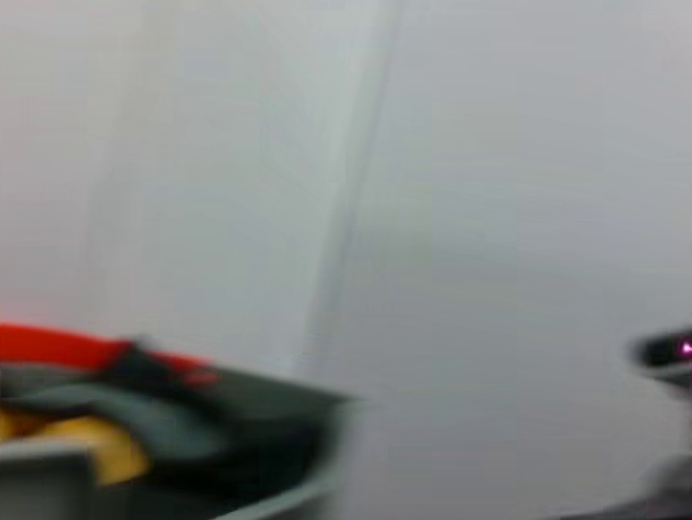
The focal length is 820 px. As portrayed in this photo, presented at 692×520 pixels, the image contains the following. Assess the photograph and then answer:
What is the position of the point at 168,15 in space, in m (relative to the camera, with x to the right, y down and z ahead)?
(-0.144, -0.198, 0.663)

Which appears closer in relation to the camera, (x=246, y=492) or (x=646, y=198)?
(x=246, y=492)

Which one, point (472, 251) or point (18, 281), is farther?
point (472, 251)

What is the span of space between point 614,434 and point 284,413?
1.561 ft

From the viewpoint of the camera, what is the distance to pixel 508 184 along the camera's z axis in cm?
91.3

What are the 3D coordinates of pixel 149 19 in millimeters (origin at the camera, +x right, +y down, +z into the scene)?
(-154, -189, 642)

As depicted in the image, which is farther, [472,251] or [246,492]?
[472,251]

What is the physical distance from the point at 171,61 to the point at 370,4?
398 mm

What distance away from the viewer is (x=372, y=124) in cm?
97.8

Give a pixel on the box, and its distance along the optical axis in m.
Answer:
[239,516], 0.331 m

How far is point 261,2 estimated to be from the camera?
0.79 m

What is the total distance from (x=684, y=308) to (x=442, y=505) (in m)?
0.33

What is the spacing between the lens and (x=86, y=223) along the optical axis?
617 millimetres

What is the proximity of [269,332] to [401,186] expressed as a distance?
0.750ft

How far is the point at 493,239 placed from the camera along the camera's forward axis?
0.91m

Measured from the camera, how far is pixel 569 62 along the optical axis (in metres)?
0.91

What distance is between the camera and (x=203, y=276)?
779 mm

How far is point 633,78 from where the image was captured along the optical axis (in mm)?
884
